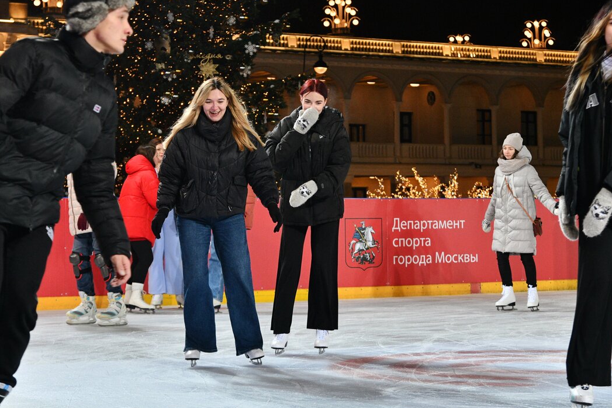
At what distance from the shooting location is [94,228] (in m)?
3.61

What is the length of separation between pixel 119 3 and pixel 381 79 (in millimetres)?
39803

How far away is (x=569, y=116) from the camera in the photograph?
4.37 metres

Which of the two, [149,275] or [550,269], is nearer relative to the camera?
[149,275]

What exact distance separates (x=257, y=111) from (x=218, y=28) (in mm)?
1821

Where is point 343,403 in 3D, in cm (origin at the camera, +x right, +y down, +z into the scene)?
(18, 97, 439)

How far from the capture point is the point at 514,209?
33.6ft

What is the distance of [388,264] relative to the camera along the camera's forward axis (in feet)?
40.2

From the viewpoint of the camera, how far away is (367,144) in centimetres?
4203

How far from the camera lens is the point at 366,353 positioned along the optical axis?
629 cm

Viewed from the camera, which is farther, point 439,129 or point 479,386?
point 439,129

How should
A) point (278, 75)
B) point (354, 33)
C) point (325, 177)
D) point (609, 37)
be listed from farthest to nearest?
1. point (354, 33)
2. point (278, 75)
3. point (325, 177)
4. point (609, 37)

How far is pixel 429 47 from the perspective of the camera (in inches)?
1709

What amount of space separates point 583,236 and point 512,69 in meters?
42.5

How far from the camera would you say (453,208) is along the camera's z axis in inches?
501

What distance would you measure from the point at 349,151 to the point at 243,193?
104cm

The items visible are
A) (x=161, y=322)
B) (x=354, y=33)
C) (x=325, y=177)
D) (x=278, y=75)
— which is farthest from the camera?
(x=354, y=33)

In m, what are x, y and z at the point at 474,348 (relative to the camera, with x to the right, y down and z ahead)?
(1.23, 1.05, 6.56)

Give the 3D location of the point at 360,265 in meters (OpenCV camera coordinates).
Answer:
(0.73, 0.82, 12.09)

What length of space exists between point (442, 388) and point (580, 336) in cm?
95

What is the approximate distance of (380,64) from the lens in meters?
42.2

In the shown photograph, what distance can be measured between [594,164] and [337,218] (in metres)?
2.49

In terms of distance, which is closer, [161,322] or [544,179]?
[161,322]
